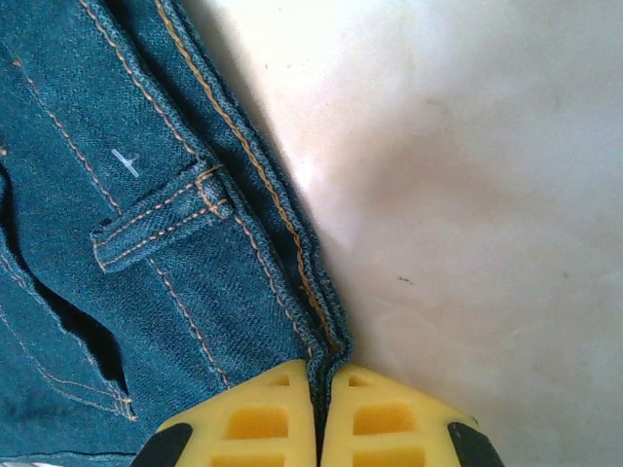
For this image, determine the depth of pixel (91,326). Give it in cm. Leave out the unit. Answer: 13.6
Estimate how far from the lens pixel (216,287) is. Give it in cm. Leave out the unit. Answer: 9.3
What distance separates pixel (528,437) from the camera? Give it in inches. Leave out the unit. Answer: 2.8
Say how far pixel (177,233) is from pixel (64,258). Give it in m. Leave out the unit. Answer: 0.054
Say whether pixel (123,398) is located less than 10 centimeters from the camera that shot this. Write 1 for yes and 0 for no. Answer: 0
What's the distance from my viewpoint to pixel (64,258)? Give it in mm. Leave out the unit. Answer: 118
